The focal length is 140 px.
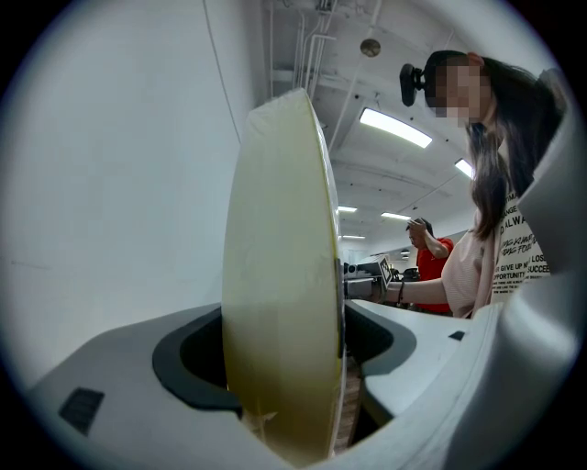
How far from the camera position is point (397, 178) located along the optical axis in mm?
2838

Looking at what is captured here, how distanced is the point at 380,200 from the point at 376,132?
259.2 centimetres

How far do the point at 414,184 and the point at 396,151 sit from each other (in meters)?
1.44

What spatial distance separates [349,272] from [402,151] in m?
3.16

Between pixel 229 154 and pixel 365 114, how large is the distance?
148.2 centimetres

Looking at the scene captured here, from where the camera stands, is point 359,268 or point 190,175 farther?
point 190,175

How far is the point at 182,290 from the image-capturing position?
54.1cm

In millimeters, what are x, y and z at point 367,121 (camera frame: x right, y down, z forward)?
(845, -1296, 1218)

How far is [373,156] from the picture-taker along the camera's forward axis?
93.58 inches

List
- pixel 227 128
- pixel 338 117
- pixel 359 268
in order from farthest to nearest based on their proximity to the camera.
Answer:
pixel 338 117 > pixel 227 128 > pixel 359 268

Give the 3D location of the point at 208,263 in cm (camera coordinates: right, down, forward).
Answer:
(-55.0, 19.3, 80.4)

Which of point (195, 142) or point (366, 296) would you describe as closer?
point (366, 296)

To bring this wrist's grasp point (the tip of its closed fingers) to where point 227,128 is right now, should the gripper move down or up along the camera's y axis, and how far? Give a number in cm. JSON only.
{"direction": "up", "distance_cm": 77.6}

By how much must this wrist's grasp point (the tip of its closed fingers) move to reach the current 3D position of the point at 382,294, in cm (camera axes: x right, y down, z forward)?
(18.9, 7.9, 15.0)

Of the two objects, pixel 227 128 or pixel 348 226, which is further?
pixel 348 226

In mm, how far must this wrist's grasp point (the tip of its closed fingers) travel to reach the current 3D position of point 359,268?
270

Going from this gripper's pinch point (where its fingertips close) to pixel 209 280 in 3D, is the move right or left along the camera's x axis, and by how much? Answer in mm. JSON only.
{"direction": "left", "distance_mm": 568}

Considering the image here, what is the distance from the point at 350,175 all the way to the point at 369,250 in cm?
353.7

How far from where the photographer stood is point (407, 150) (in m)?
2.00

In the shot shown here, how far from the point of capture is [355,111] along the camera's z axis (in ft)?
5.09

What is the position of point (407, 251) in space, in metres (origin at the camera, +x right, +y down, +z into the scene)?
(5.130, 0.761, 5.183)

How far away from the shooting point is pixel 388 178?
2917mm

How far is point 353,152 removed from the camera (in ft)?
7.82

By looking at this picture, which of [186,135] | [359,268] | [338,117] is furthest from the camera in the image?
[338,117]

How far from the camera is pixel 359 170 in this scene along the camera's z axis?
284.1 centimetres

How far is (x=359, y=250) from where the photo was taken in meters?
5.41

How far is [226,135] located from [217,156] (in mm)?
188
